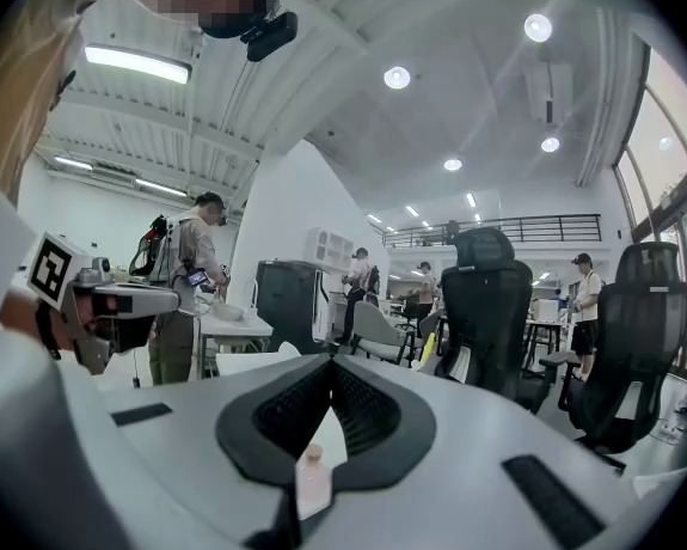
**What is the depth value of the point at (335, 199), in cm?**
346.0 cm

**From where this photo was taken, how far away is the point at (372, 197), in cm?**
699.9 cm

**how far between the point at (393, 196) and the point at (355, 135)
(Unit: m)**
2.795 m

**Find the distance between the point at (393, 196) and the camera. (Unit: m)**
6.533 m

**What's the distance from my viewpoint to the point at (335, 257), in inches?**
131.8 in

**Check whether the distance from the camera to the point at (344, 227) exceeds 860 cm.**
no

